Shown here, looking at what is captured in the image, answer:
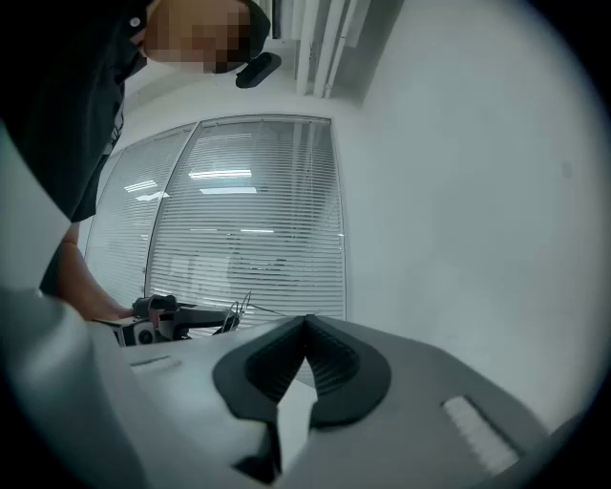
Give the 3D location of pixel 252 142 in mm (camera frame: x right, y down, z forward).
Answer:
(-304, -560, 704)

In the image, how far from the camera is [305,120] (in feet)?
2.643

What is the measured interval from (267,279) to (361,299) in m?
0.386

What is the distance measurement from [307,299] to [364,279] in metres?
0.245

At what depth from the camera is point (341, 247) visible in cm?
61.8

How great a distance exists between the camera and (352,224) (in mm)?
614

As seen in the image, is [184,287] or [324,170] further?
[324,170]

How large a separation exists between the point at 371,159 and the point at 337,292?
73.2 centimetres

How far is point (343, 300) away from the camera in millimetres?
567

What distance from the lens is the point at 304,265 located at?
0.585 meters

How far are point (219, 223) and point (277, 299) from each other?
0.405m

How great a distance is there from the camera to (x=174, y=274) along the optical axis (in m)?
0.488

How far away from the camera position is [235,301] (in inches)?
20.41

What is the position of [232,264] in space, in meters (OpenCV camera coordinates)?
(-0.297, 0.095, 0.543)

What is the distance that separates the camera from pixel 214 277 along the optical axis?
51.9cm

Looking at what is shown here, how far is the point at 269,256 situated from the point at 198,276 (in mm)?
319

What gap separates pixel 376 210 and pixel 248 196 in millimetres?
598

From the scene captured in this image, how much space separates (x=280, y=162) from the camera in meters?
0.685

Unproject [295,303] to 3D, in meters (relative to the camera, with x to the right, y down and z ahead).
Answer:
(-0.041, 0.249, 0.546)
